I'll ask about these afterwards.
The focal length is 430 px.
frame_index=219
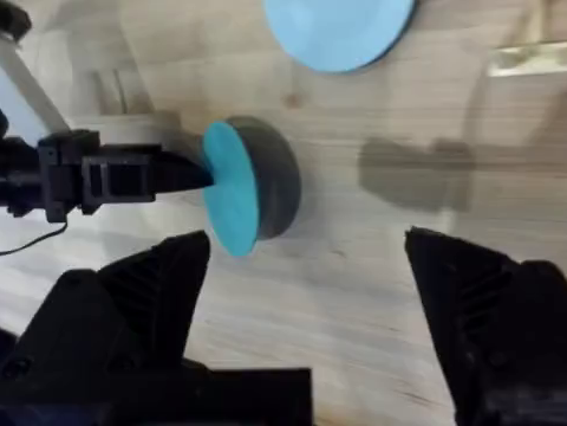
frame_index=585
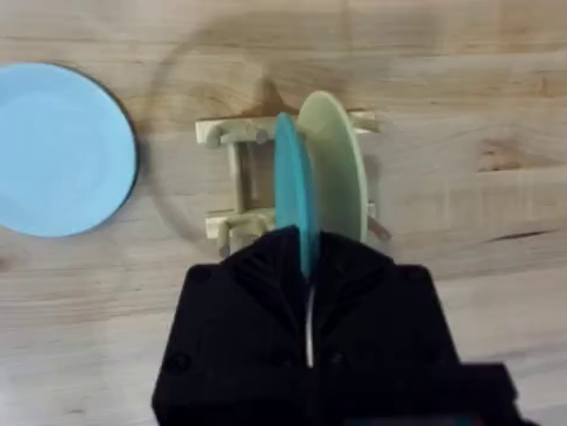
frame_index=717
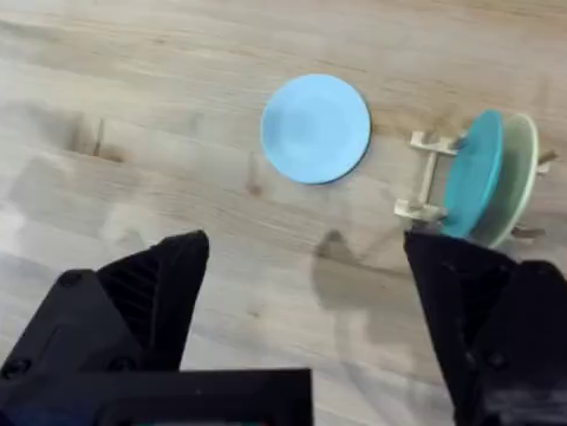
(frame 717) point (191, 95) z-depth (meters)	0.488
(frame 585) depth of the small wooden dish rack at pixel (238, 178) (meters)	0.313
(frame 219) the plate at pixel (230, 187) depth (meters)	0.370
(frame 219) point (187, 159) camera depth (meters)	0.409
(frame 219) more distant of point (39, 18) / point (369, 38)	point (39, 18)
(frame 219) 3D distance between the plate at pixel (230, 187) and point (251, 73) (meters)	0.095
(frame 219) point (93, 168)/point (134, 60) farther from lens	point (134, 60)
